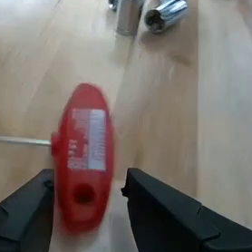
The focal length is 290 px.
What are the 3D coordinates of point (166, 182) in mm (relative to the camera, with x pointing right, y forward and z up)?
(17, 134, -25)

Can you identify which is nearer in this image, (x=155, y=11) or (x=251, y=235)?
(x=251, y=235)

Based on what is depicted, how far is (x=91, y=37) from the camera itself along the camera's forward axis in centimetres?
19.7

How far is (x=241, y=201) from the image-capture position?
0.13 m

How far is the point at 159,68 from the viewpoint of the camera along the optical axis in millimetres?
185

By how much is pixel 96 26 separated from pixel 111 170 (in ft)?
0.41

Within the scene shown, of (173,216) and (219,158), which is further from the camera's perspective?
(219,158)

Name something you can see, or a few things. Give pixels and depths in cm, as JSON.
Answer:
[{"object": "red-handled hex key", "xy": [83, 151], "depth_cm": 11.6}]

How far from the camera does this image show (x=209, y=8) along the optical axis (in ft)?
0.80

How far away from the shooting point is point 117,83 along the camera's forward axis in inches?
6.72

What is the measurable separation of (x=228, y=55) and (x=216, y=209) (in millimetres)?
114

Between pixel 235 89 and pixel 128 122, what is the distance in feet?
0.23

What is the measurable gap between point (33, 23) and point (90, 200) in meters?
0.14

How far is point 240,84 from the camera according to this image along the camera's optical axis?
186mm

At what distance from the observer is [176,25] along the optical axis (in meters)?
0.22

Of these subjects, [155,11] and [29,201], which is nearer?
[29,201]

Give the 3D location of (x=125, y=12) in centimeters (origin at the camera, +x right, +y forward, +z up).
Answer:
(-0.1, 19.6, 7.4)

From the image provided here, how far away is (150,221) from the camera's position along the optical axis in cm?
8.6
